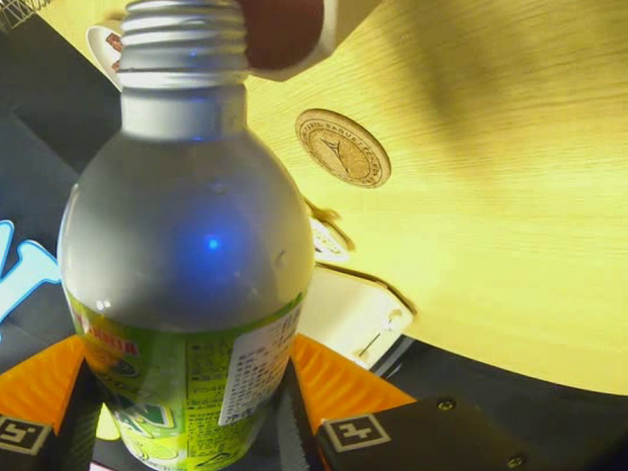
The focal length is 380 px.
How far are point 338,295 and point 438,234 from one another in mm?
223

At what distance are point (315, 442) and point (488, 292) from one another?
0.418 m

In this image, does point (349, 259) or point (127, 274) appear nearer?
point (127, 274)

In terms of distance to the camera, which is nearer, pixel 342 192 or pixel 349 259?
pixel 342 192

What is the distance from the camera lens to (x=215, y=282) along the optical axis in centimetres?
7.4

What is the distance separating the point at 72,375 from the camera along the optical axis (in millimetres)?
97

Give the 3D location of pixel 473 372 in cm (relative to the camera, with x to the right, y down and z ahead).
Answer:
(44.1, 40.5, 86.2)

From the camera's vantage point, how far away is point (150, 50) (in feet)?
0.205

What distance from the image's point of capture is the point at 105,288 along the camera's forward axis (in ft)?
0.232

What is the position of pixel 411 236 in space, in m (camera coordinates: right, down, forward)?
(0.119, 0.005, 0.453)

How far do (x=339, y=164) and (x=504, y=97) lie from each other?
219mm

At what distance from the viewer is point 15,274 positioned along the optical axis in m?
0.594

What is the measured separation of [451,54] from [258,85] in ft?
0.707

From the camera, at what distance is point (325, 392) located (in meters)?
0.111

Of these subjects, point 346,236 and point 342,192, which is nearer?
point 342,192

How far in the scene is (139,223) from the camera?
6.8 centimetres

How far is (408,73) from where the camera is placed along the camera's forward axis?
0.239 meters

